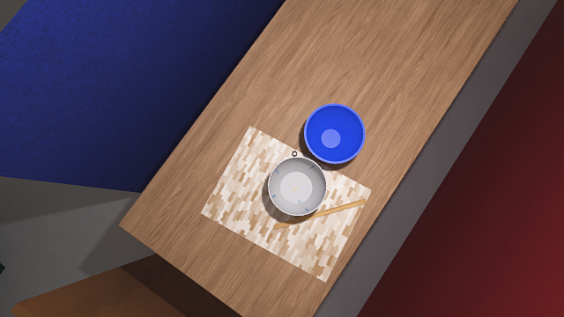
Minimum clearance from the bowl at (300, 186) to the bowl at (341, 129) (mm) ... 13
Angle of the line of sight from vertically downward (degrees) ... 8
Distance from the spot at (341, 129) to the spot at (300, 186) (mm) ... 177
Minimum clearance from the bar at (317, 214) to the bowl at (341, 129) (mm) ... 113
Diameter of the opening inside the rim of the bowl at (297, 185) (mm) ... 132
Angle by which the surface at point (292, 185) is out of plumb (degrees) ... 90
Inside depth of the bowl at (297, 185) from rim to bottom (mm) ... 72
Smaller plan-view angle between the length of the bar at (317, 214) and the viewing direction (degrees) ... 72
